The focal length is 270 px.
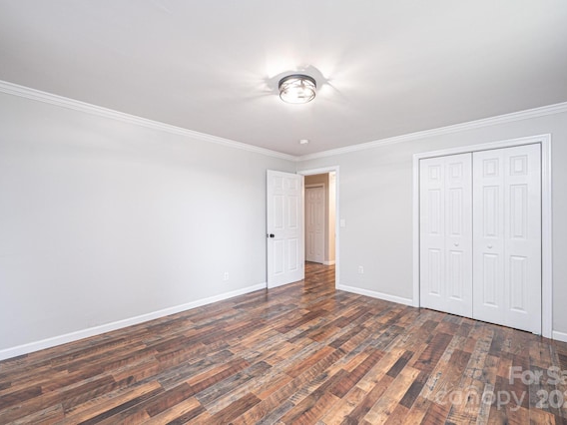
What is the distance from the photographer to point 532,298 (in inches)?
113

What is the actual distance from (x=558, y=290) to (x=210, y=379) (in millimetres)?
3610

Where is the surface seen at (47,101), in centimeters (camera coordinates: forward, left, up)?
(272, 234, 110)

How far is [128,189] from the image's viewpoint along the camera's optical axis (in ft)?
10.7

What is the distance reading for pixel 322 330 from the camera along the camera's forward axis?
3.05 m

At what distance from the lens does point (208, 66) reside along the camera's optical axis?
83.6 inches

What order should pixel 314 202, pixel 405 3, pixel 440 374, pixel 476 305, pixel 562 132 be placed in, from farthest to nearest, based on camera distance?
pixel 314 202 > pixel 476 305 > pixel 562 132 > pixel 440 374 > pixel 405 3

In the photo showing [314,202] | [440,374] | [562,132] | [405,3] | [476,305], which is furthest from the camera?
[314,202]

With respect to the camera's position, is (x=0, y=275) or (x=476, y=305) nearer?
(x=0, y=275)

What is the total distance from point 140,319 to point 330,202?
512 centimetres

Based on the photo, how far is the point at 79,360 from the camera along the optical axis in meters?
2.53

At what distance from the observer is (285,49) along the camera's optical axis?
6.14 ft

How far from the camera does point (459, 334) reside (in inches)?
114

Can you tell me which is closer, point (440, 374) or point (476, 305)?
point (440, 374)

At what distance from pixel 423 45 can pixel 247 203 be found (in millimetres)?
3333

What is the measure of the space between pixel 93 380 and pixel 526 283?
4.41 meters

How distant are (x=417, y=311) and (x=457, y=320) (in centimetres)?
47

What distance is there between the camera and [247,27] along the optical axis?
167cm

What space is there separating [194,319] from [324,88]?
122 inches

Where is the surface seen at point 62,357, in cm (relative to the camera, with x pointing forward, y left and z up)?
(258, 208, -137)

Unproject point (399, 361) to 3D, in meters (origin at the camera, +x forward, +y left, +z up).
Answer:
(2.38, -1.06, -1.36)

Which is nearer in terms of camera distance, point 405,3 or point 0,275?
point 405,3

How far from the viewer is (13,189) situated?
2.57 m
